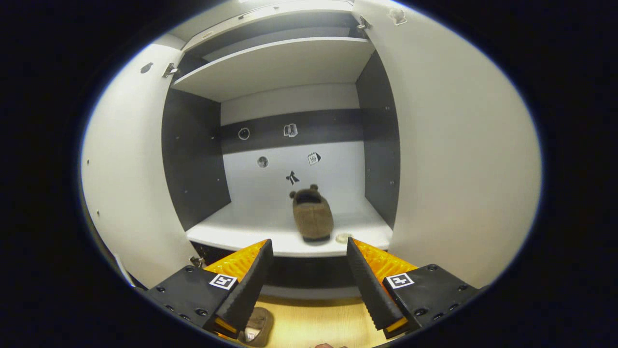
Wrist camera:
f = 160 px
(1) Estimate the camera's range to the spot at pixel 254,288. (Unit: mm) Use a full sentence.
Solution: The camera sees the spot at pixel 254,288 at a depth of 73 millimeters.
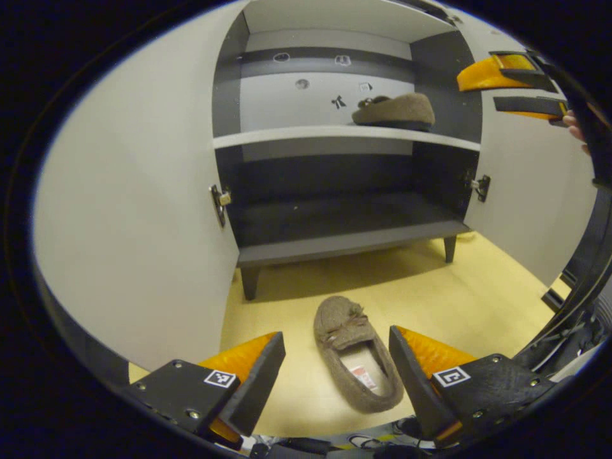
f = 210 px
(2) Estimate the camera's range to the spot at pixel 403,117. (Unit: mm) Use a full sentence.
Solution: The camera sees the spot at pixel 403,117 at a depth of 238 millimeters.
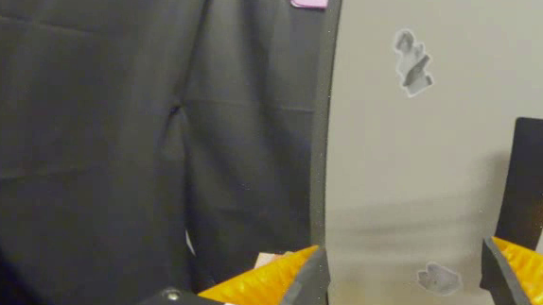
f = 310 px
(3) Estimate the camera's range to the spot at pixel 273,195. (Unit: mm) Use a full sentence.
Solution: The camera sees the spot at pixel 273,195 at a depth of 1075 millimeters.
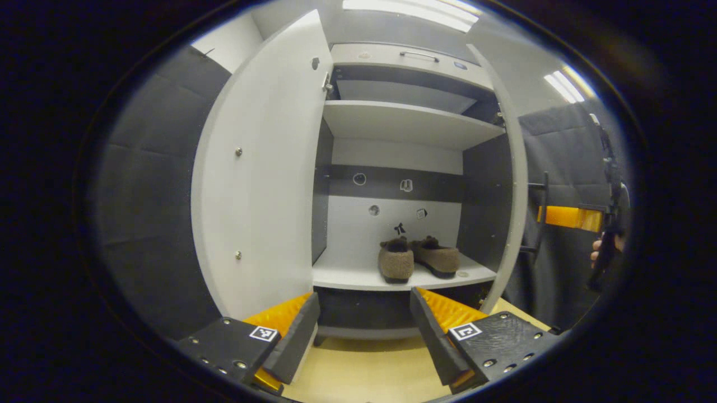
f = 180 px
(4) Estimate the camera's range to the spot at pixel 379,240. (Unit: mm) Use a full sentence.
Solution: The camera sees the spot at pixel 379,240 at a depth of 606 millimeters.
